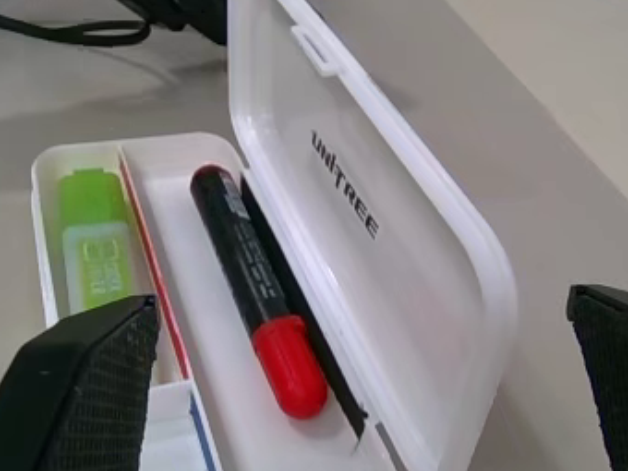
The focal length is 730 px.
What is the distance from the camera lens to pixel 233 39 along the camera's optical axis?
293 mm

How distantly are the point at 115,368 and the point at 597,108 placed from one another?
16.41 inches

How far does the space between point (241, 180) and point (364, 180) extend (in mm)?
115

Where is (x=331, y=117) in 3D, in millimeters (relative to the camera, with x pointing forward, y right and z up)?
(230, 5, 37)

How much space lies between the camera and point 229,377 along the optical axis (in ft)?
0.822

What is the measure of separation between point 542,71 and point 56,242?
0.329 metres

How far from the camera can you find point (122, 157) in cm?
31.0

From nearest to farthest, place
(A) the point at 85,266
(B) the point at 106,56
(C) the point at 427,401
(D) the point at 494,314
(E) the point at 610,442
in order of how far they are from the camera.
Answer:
1. (E) the point at 610,442
2. (D) the point at 494,314
3. (C) the point at 427,401
4. (A) the point at 85,266
5. (B) the point at 106,56

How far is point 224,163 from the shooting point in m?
0.327

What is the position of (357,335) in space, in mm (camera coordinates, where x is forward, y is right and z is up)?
(238, 14, -33)

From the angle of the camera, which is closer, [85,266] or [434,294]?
[434,294]

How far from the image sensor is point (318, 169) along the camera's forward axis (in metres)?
0.252

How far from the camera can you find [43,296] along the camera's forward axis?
0.259 metres

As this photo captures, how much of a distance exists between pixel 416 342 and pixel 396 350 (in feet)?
0.050

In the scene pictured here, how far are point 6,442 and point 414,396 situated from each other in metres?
0.153

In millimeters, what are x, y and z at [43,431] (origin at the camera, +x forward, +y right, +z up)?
(65, -24, -18)

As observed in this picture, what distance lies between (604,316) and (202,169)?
233 mm

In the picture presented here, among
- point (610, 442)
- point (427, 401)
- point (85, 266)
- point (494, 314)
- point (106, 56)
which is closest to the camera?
point (610, 442)

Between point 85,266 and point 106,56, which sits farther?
point 106,56

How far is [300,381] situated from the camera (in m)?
0.228

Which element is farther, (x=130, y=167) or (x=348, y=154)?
(x=130, y=167)

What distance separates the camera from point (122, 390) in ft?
0.281

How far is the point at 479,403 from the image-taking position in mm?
169
